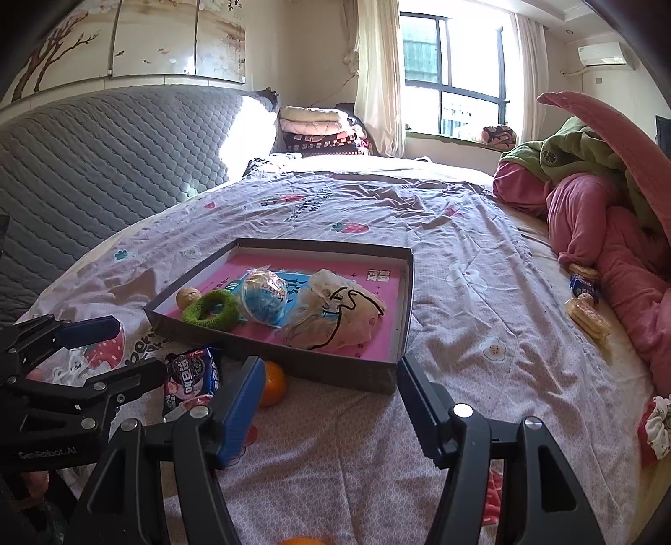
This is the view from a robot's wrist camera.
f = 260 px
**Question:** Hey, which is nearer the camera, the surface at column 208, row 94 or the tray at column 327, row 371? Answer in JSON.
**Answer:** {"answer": "tray at column 327, row 371"}

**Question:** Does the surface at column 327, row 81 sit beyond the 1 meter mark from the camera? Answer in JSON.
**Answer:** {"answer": true}

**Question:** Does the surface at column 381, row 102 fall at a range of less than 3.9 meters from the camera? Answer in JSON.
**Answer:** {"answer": true}

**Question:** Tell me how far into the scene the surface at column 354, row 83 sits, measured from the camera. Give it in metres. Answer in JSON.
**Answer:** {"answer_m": 2.02}

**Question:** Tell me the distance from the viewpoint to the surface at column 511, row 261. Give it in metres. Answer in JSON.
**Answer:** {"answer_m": 0.37}

